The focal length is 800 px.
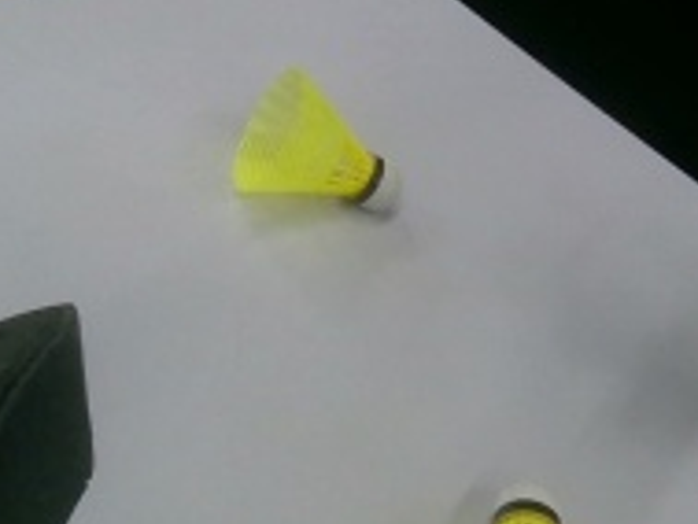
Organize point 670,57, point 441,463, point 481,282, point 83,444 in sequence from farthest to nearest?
1. point 670,57
2. point 481,282
3. point 441,463
4. point 83,444

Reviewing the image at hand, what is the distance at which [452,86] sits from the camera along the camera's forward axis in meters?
0.528

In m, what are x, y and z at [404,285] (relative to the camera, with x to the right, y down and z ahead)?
(0.027, 0.012, 0.396)

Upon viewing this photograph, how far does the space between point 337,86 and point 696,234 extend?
0.244 m

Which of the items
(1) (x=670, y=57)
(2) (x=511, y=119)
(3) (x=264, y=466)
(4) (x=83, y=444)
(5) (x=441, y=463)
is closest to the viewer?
(4) (x=83, y=444)

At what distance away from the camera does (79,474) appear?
0.092 meters

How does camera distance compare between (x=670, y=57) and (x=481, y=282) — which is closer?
(x=481, y=282)

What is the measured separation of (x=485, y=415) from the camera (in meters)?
0.360

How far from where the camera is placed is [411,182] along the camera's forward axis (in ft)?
1.479

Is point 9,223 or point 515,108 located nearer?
point 9,223

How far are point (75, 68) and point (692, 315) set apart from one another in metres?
0.364

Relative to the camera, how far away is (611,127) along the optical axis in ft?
1.846

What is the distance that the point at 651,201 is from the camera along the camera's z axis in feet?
1.710

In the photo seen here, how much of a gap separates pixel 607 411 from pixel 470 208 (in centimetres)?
13.5

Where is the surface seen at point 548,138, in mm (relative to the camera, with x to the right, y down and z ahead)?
(129, -80, 528)

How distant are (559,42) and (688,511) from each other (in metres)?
0.793

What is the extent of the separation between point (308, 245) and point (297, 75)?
0.263 ft

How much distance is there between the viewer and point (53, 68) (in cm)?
41.0

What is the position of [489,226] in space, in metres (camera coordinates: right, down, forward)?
(0.077, -0.019, 0.448)

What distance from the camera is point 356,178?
1.309 feet

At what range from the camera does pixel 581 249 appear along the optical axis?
463 mm

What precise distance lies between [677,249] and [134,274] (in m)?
0.330

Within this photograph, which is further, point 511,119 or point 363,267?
point 511,119
